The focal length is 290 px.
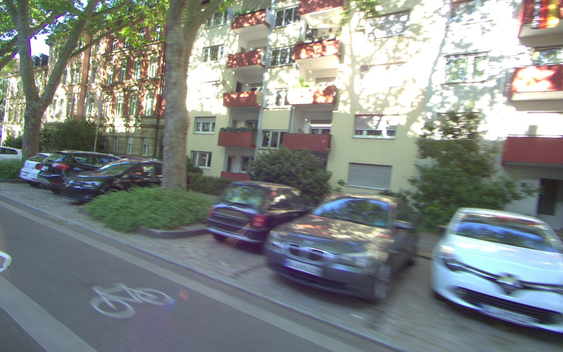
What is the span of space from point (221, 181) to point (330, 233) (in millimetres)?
14186

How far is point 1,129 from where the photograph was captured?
55312 mm

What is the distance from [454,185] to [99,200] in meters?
12.5

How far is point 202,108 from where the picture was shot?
76.8ft

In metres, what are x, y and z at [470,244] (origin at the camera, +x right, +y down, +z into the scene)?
(2.84, 0.89, 4.38)

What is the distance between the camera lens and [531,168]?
1275cm

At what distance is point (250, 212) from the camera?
19.1ft

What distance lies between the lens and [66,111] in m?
34.3

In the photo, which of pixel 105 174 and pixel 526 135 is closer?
pixel 105 174

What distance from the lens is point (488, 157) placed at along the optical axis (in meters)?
10.9

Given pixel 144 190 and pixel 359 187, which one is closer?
pixel 144 190

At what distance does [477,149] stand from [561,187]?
5457mm

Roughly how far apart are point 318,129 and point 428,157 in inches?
326

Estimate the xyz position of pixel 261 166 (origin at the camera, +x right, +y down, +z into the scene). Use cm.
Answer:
(-111, -88, 1523)

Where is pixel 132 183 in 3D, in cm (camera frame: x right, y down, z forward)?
(-506, -3, 973)

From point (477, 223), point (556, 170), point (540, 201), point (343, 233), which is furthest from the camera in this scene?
point (540, 201)

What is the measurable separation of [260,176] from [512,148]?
36.8 ft

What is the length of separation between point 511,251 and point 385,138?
40.9 ft

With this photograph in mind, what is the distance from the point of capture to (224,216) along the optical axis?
19.8ft

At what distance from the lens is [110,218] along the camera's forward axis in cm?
680

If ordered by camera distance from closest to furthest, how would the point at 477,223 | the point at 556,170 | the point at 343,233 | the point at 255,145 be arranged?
the point at 343,233
the point at 477,223
the point at 556,170
the point at 255,145

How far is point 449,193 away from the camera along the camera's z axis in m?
11.7

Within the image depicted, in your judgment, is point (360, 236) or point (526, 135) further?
point (526, 135)
